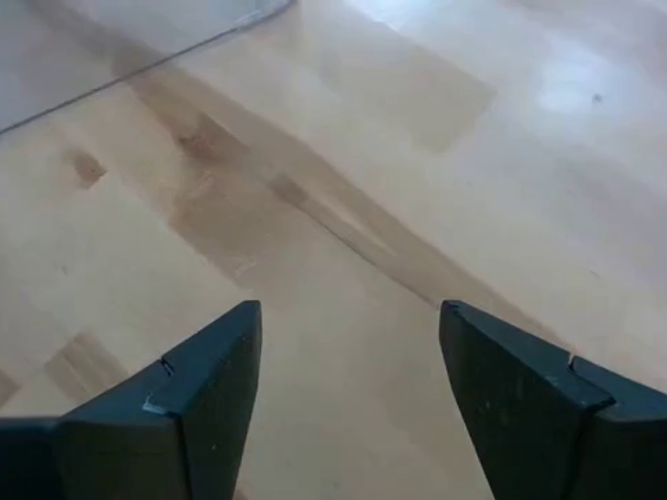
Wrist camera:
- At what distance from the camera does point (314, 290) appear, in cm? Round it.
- 16 centimeters
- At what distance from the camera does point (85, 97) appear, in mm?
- 189 millimeters
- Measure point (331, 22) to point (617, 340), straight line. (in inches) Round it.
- 7 inches
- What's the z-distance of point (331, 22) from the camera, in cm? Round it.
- 21 centimeters
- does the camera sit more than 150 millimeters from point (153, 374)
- no
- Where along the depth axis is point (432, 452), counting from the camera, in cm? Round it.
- 14 centimeters
